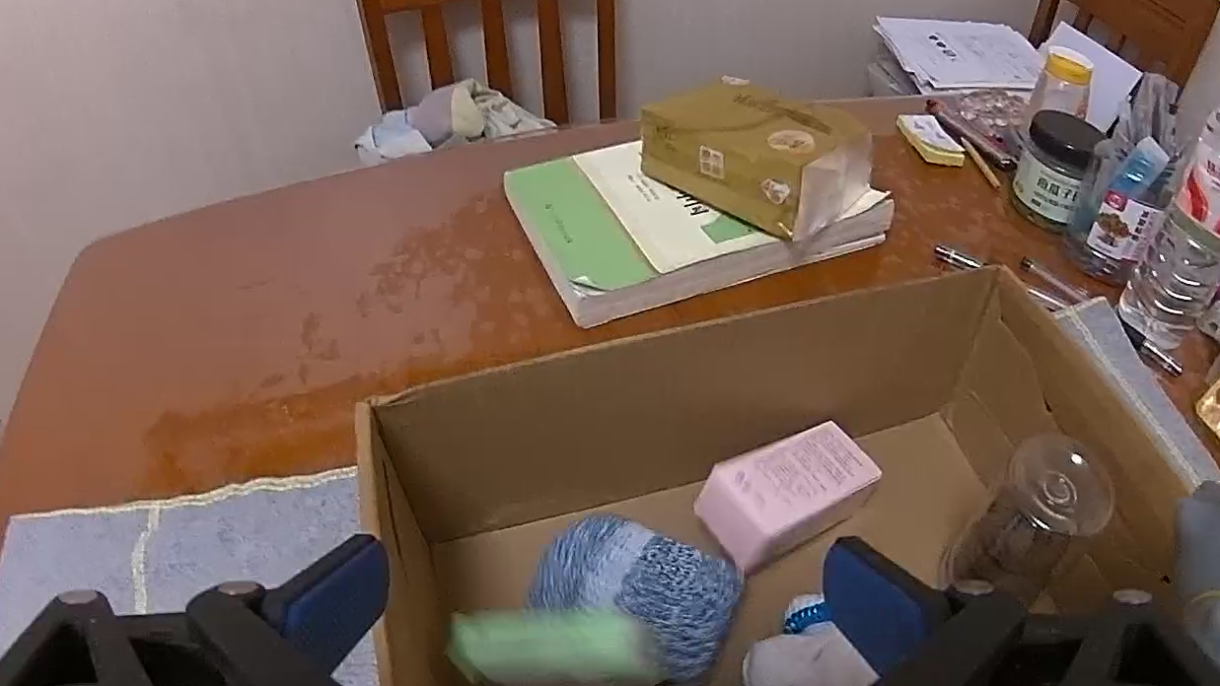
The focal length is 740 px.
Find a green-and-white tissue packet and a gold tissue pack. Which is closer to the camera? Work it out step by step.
Green-and-white tissue packet: at (552, 651), depth ≈ 24.6 cm
Gold tissue pack: at (754, 153), depth ≈ 42.3 cm
Comparison: 24.6 < 42.3
Answer: green-and-white tissue packet
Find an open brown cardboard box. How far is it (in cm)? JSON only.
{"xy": [814, 340], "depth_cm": 30.2}
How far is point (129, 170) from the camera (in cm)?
99.8
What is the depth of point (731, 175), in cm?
44.4
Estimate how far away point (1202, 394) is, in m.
0.367
